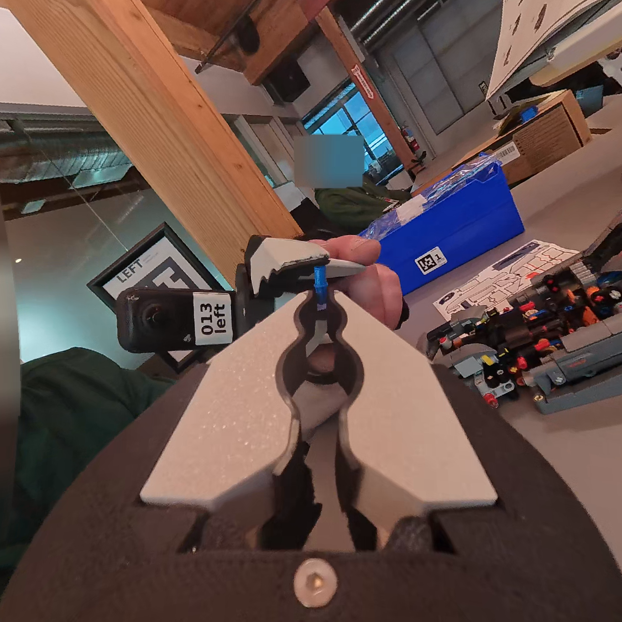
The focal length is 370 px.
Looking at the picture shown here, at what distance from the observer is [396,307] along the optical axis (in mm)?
259

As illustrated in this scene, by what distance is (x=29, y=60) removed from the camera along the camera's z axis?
7.794 feet

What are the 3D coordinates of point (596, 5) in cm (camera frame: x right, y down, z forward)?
(27.5, -29.1, 36.3)

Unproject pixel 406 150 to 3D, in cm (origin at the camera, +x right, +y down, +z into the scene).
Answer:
(124.1, -204.7, 485.0)

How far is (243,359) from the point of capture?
0.313 ft

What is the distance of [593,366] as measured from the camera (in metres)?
0.22

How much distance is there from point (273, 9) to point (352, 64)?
46.08 inches

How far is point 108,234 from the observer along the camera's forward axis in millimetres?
2286

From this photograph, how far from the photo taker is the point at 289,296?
0.22 m

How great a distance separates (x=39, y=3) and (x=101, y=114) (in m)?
0.20

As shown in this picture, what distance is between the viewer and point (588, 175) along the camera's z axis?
548 mm

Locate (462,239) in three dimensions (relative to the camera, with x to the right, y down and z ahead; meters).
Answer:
(0.223, -0.101, 0.542)

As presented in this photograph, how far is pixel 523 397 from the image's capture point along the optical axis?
10.46 inches

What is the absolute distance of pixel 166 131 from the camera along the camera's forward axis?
2.602 ft

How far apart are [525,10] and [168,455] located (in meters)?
0.64

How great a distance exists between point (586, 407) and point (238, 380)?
0.24 metres
